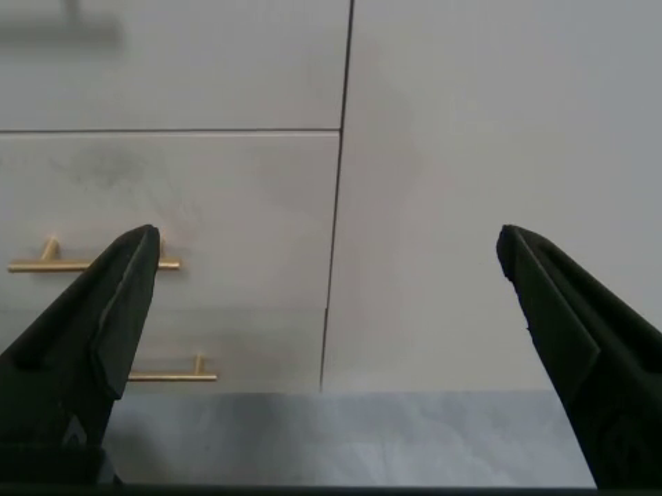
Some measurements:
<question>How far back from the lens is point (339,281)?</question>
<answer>Its depth is about 46.2 cm.</answer>
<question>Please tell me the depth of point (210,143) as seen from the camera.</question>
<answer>Its depth is about 31.0 cm.</answer>
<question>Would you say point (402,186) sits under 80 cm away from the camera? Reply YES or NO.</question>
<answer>YES.</answer>
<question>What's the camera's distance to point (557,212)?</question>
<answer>Roughly 39.4 cm from the viewpoint.</answer>
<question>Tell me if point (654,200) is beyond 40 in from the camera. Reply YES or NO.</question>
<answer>NO.</answer>
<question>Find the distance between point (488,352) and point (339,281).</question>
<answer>About 27.6 cm.</answer>
